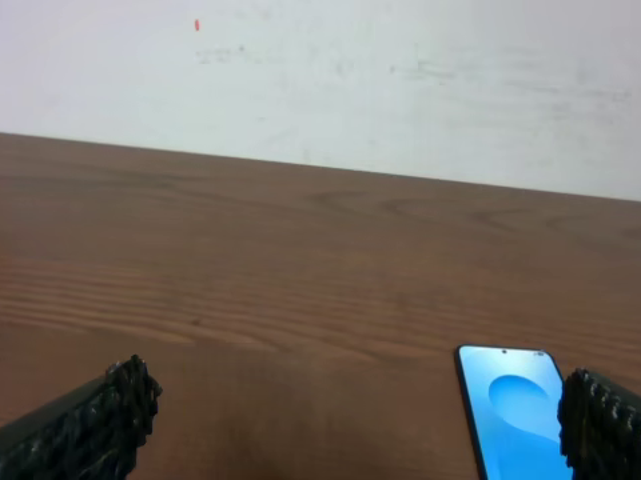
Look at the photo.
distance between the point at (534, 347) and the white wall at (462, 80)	0.353 m
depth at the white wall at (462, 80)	0.537 m
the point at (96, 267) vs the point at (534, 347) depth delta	0.058 m
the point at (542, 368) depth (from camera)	0.304 m
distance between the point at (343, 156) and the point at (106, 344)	0.386 m
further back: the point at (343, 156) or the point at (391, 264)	The point at (343, 156)
